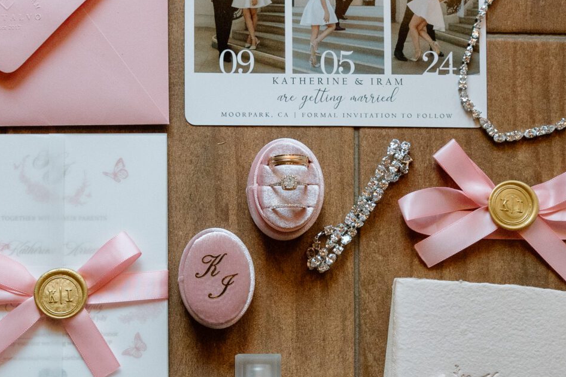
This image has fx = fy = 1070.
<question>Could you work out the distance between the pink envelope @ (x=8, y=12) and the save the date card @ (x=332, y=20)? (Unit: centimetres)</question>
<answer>roughly 18.9 cm</answer>
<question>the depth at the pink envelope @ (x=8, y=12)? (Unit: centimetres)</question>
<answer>roughly 61.8 cm</answer>
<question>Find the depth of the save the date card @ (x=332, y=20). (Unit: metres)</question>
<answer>roughly 0.632 m</answer>
